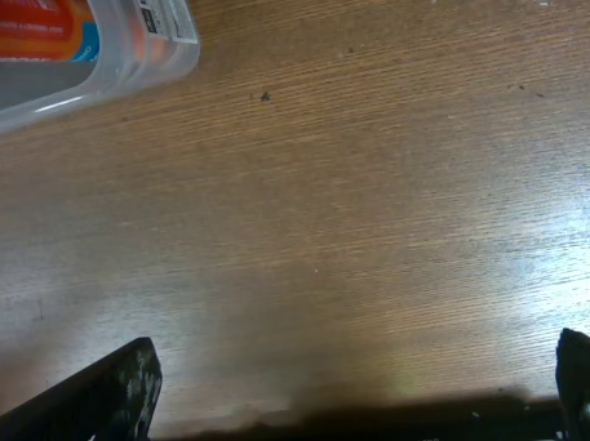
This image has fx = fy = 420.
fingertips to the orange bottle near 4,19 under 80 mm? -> No.
